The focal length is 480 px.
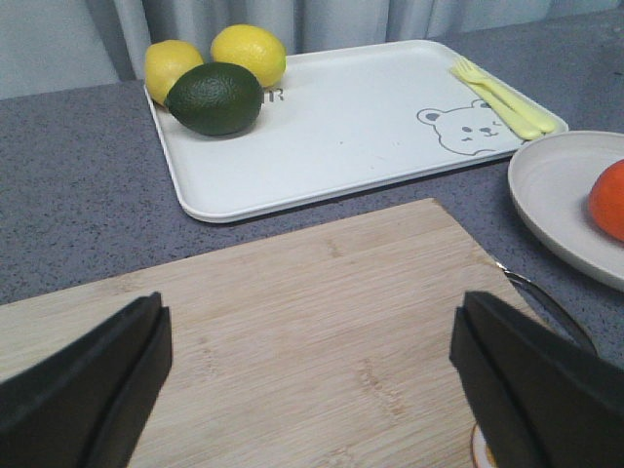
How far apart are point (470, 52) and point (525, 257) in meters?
0.382

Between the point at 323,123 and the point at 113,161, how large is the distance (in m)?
0.197

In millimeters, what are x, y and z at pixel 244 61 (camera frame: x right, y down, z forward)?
(-69, -152, 483)

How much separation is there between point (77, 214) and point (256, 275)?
6.27 inches

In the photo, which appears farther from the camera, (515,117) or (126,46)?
(126,46)

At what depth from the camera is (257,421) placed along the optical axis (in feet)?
0.766

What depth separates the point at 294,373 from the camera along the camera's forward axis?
25.4 cm

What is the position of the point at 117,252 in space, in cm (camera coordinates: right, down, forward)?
(-13.5, 2.6, 33.6)

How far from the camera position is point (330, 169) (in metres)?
0.417

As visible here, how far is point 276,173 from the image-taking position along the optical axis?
0.410 meters

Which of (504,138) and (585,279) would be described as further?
(504,138)

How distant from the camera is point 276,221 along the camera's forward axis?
0.366m

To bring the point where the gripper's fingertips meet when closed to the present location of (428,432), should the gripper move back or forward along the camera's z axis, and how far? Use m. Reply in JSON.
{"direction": "forward", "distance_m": 0.117}

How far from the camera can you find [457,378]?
0.255 m

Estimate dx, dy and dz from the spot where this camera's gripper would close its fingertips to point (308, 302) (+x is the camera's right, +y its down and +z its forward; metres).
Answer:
(-0.002, 0.020, 0.173)

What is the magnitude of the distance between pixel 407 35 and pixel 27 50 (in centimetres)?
46.3

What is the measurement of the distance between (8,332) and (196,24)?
15.64 inches

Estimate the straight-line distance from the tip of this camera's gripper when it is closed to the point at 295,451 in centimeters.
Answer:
13.2

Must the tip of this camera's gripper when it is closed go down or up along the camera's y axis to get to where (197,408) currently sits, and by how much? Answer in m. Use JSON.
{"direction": "down", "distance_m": 0.062}

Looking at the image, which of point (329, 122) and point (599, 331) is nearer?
point (599, 331)

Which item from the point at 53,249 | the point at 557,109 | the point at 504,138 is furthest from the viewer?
the point at 557,109

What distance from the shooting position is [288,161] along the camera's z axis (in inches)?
16.68

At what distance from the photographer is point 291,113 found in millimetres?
490

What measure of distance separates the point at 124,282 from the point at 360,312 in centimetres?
14.4

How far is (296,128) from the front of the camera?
467 mm

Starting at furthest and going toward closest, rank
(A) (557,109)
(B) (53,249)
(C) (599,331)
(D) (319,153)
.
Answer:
(A) (557,109)
(D) (319,153)
(B) (53,249)
(C) (599,331)

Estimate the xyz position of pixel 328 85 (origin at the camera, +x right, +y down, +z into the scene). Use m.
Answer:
(0.017, -0.145, 0.542)
